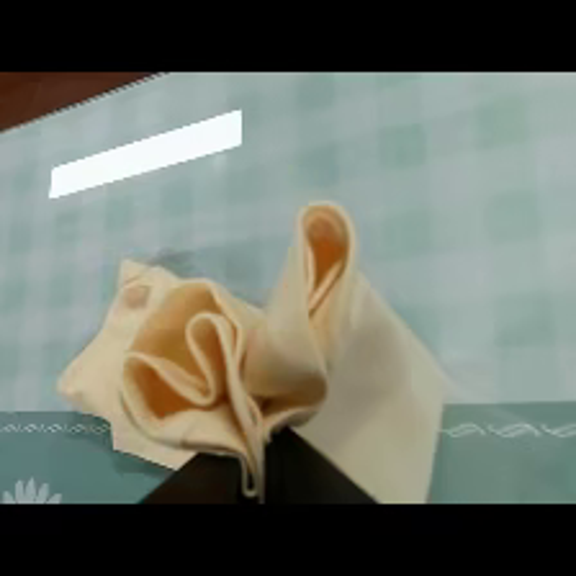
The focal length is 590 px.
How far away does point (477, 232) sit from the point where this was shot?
It's about 45.3 centimeters away.
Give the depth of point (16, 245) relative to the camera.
About 72.4 centimeters from the camera.
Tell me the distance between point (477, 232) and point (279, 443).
Roughly 34.3 centimeters.
